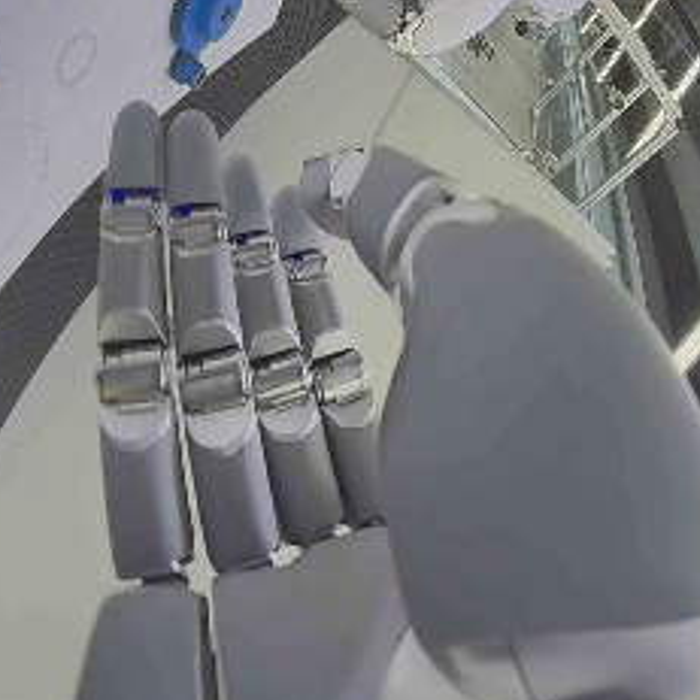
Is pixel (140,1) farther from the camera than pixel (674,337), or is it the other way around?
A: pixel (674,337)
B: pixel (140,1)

A

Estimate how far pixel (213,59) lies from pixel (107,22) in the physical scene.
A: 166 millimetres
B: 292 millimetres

A

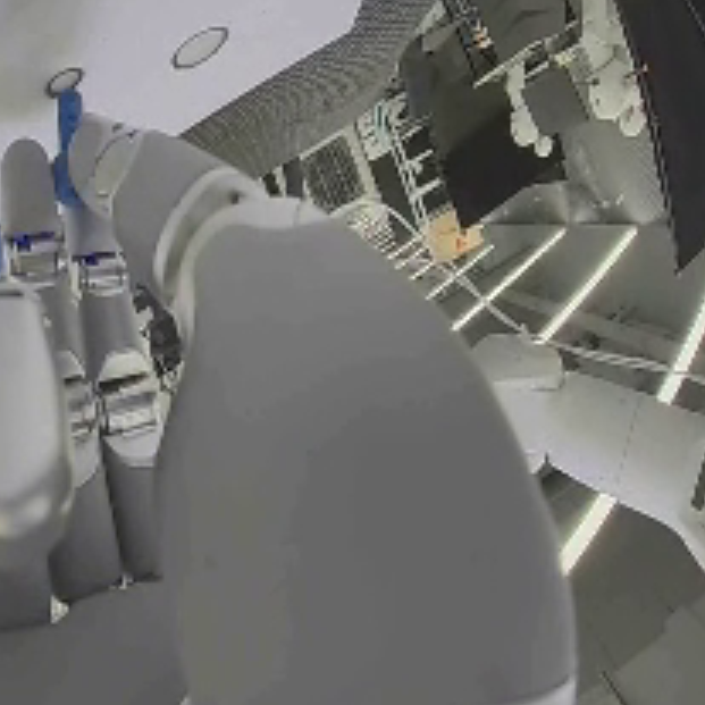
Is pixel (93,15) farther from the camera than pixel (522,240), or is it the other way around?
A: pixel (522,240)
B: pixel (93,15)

A

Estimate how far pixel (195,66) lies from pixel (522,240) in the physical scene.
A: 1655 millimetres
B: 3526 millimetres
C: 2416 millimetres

B

